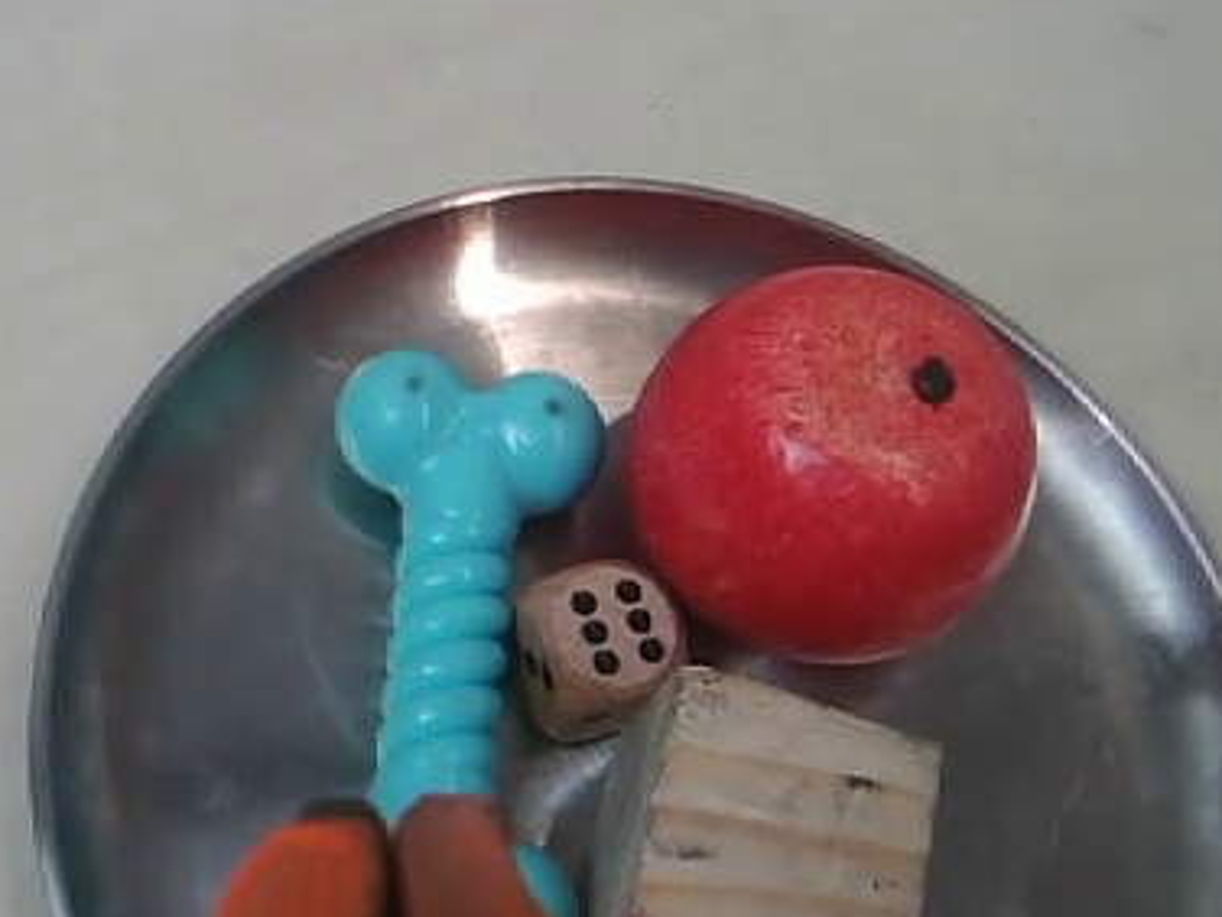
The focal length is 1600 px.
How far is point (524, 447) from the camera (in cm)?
33.5
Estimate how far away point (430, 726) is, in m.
0.308
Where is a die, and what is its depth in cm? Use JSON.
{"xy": [599, 625], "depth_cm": 31.8}
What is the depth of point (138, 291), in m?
0.374
